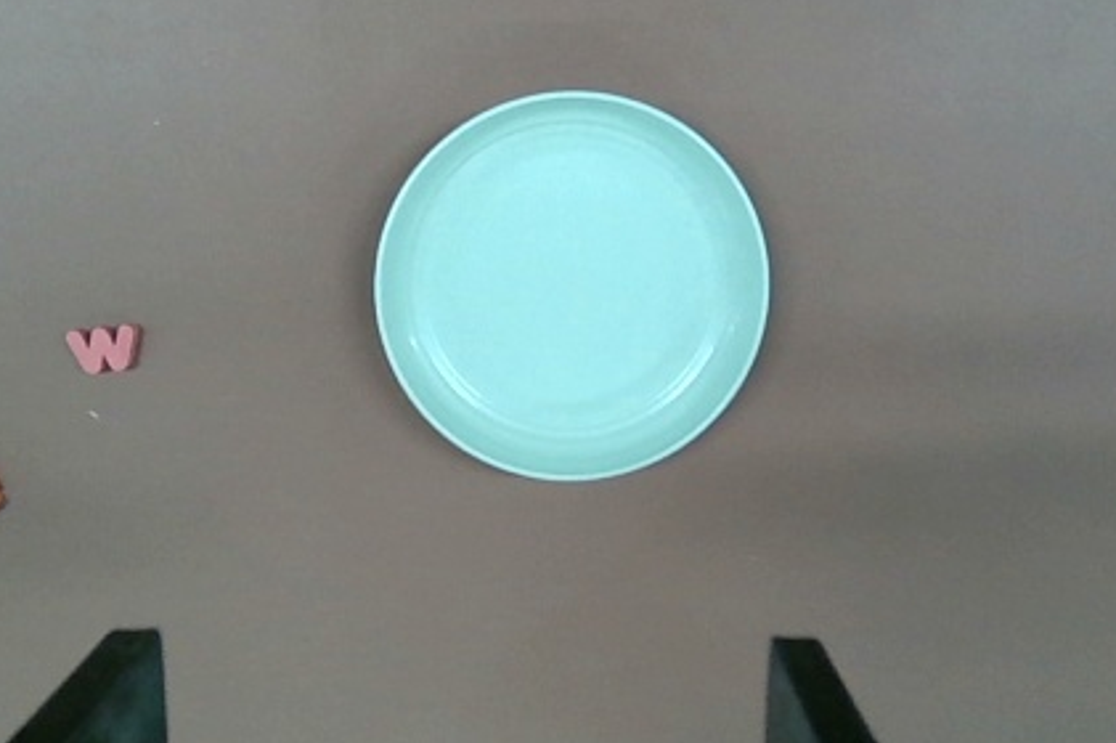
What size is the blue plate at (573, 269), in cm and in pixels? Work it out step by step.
Physical size ≈ 19.8 cm
Opposite edges: (375, 285), (767, 285)
Size in pixels = 767 - 375 = 392 px
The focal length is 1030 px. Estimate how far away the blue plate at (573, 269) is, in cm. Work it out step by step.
Depth = focal length · physical size / size in pixels = 1030 · 19.8 / 392 = 52.0 cm
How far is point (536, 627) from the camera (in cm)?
57.1
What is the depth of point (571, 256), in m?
0.535
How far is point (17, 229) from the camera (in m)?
0.534
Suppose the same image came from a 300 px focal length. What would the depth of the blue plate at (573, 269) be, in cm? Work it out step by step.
Depth = focal length · physical size / size in pixels = 300 · 19.8 / 392 = 15.2 cm
